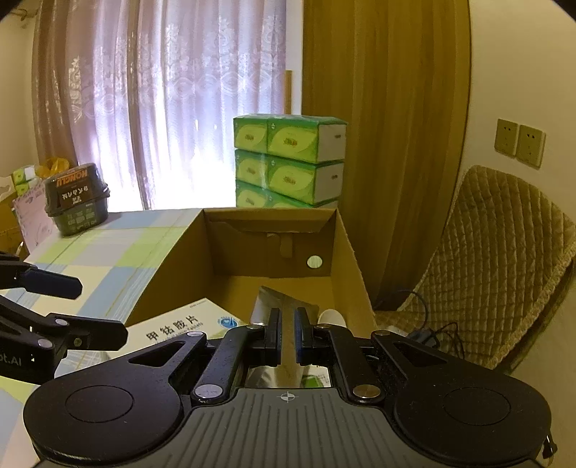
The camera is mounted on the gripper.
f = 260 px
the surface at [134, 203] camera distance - 1.499 metres.
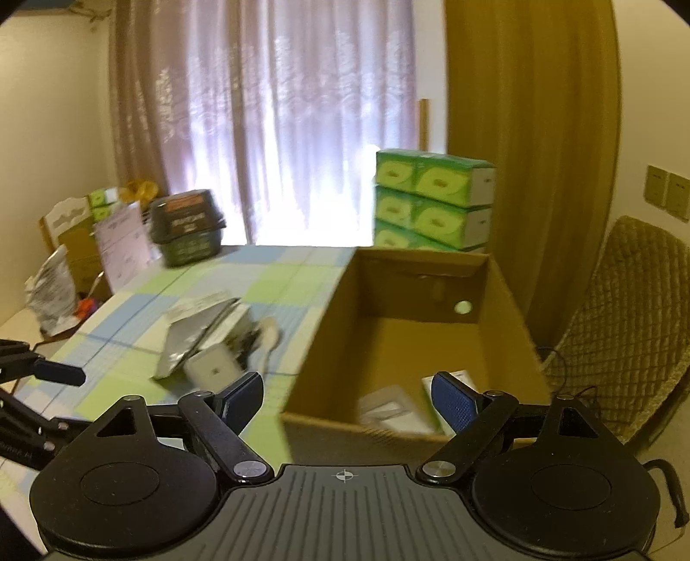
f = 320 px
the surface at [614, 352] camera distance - 0.536 metres.
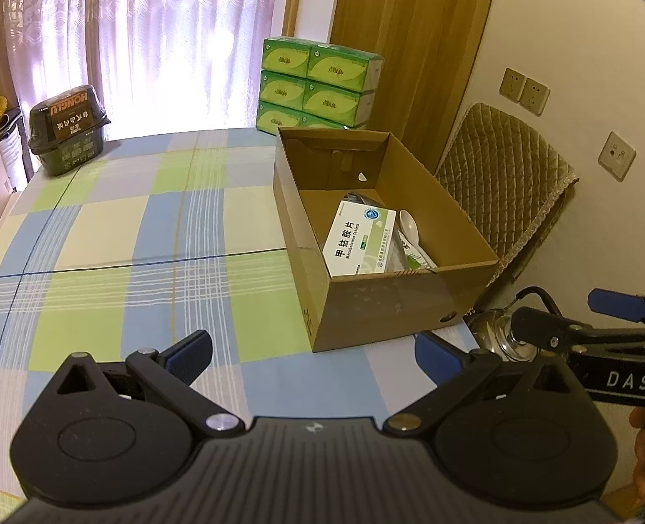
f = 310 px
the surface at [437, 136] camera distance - 0.953 metres.
